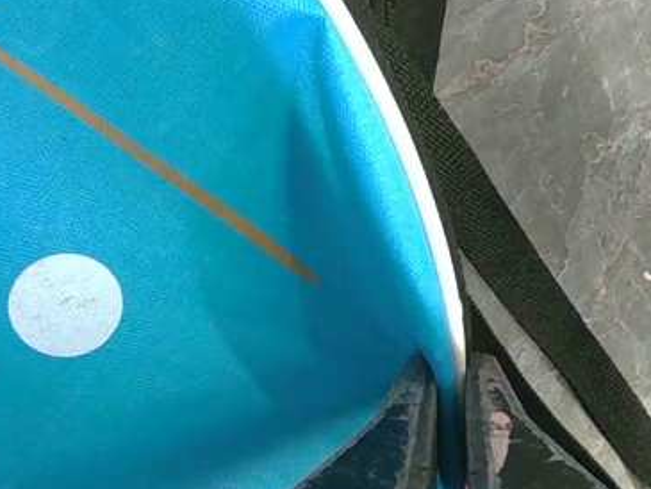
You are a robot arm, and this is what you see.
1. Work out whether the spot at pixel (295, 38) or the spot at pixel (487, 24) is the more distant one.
the spot at pixel (487, 24)
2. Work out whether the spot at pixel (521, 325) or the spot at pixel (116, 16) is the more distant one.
the spot at pixel (521, 325)
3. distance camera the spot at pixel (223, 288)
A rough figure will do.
171 mm
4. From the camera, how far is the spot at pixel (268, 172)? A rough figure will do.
166 mm
